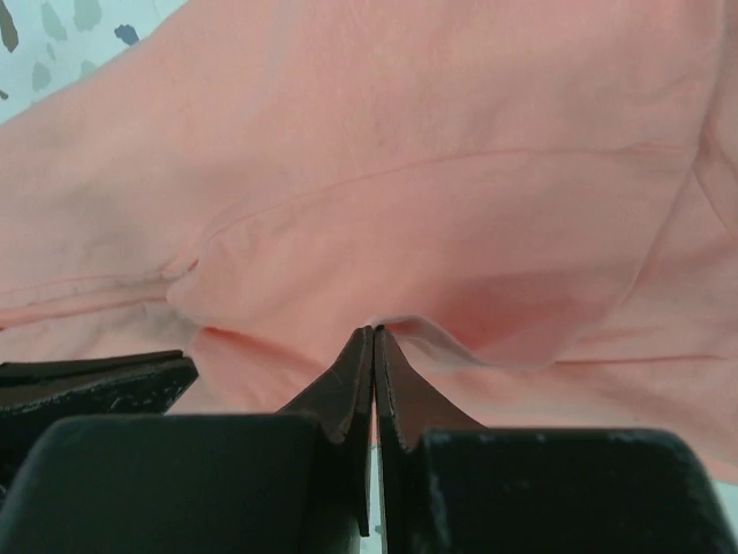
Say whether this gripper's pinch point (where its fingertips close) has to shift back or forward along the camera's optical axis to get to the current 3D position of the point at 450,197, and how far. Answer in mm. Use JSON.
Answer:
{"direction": "forward", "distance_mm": 28}

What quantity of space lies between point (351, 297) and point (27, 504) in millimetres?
181

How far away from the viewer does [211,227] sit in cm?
22.4

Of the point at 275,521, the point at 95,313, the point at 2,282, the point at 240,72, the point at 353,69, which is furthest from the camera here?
the point at 2,282

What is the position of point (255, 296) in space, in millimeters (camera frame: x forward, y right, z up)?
(217, -59, -6)

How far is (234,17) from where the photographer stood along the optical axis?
0.182 metres

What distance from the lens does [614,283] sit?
0.541 feet

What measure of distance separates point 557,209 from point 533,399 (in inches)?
3.13

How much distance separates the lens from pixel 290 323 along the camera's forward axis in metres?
0.224

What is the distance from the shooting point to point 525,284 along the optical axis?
179mm

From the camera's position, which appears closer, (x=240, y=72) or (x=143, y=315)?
(x=240, y=72)

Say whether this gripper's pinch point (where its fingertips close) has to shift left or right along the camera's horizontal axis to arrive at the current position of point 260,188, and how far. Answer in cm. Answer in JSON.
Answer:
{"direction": "left", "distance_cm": 5.1}

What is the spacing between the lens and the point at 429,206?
0.594 ft

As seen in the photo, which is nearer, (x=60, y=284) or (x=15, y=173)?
(x=15, y=173)

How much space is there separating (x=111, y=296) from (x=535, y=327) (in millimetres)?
272

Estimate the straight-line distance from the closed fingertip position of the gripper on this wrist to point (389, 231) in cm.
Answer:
5.8

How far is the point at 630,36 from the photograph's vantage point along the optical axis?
0.443 feet

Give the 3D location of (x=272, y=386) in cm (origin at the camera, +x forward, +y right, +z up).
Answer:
(24.3, -5.6, -5.4)

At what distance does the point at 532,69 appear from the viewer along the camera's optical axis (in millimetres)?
149

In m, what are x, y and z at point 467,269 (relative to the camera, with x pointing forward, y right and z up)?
(0.187, 0.037, 0.006)

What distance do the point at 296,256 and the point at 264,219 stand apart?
2.2 centimetres

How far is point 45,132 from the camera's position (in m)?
0.264

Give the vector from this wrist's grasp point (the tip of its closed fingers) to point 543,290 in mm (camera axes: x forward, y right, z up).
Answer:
(27, 66, 15)

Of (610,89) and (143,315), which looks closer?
(610,89)

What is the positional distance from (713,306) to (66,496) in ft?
0.607

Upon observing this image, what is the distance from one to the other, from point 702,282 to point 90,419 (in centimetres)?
17.8

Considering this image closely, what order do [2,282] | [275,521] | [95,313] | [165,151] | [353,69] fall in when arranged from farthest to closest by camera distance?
[2,282] > [95,313] > [165,151] > [353,69] > [275,521]
